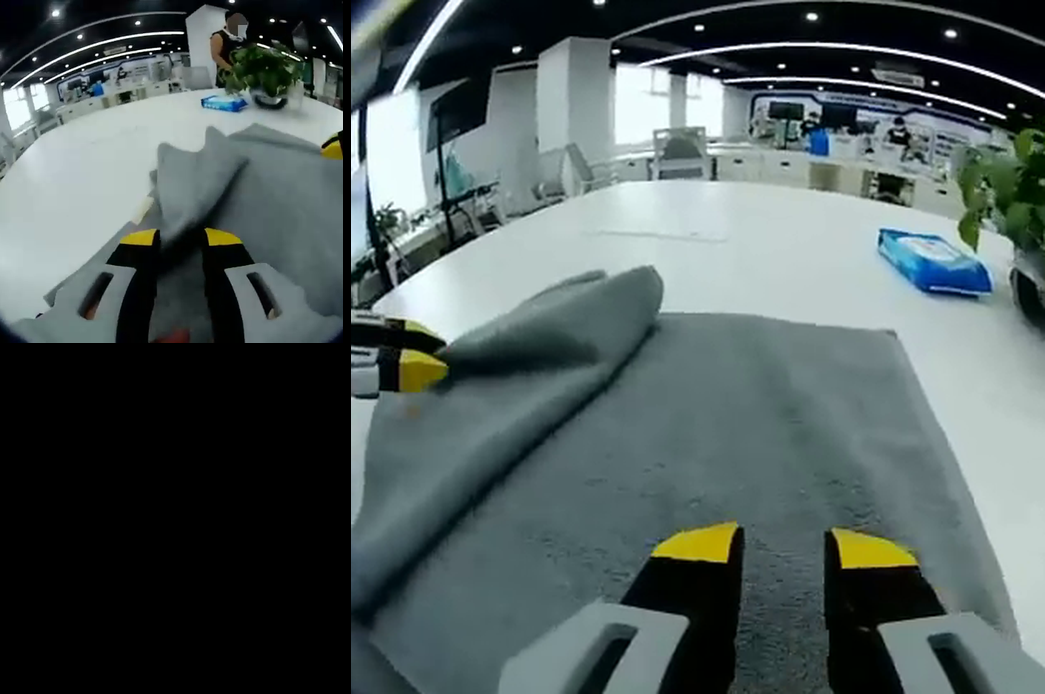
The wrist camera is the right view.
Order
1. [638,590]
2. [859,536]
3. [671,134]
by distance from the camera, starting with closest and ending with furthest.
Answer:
[638,590], [859,536], [671,134]

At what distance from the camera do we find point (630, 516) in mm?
157

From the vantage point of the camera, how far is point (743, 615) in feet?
0.365

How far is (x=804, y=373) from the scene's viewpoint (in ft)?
0.780

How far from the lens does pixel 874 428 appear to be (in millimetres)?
188

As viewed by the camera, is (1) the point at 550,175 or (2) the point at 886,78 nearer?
(1) the point at 550,175

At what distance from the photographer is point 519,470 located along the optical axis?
0.184 meters

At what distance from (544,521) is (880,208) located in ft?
3.054

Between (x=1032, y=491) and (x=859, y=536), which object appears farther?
(x=1032, y=491)

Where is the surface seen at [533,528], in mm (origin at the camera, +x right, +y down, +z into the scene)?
(-93, 91, 152)

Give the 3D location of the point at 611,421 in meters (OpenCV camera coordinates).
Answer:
(-0.057, 0.045, 0.213)

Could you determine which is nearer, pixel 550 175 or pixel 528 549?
pixel 528 549

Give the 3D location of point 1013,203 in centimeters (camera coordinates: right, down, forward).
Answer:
(35.9, -18.7, 26.2)

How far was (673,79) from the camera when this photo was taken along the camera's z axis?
4854mm

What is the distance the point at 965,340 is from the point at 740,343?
21.7 cm

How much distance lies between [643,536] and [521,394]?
0.444ft

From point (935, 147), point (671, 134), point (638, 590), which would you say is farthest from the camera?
point (935, 147)

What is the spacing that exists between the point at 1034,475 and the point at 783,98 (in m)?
7.375

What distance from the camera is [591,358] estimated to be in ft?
0.794

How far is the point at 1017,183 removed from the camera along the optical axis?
0.818ft

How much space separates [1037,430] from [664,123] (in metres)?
6.464

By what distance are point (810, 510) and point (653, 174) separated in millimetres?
3072

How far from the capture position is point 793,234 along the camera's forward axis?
53.2 cm
